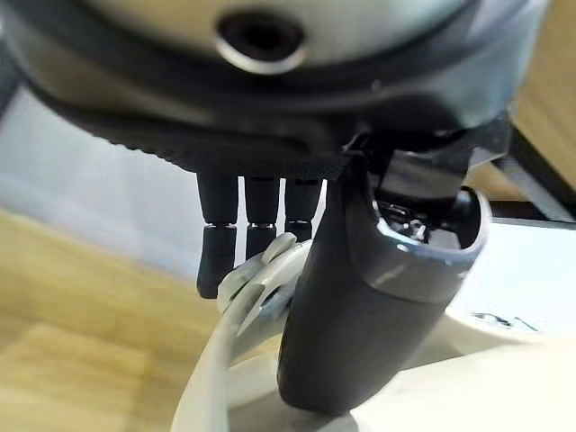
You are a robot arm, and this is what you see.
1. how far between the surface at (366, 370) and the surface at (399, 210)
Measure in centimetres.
That's roughly 4.8 centimetres.
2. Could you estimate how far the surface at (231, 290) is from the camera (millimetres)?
Depth: 115 millimetres.
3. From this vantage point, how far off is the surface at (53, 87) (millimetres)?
Depth: 45 millimetres.
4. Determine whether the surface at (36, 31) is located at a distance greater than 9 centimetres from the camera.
No.
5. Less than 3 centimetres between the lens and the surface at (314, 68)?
No.
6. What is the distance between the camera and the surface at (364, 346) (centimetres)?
Somewhere near 7.3 centimetres.
